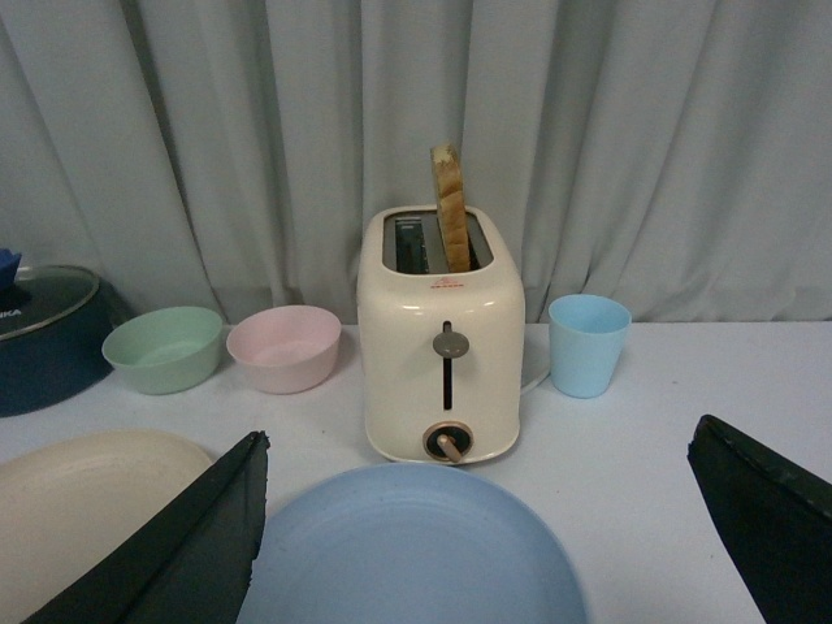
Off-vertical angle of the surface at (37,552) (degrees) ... 88
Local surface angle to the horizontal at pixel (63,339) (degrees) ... 86
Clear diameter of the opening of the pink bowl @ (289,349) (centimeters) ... 10.4
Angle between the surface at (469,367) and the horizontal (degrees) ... 88
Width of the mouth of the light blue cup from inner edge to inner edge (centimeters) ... 6.6
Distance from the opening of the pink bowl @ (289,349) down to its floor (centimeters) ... 4.3
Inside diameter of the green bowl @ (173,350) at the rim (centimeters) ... 10.5
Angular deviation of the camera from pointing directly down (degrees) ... 60
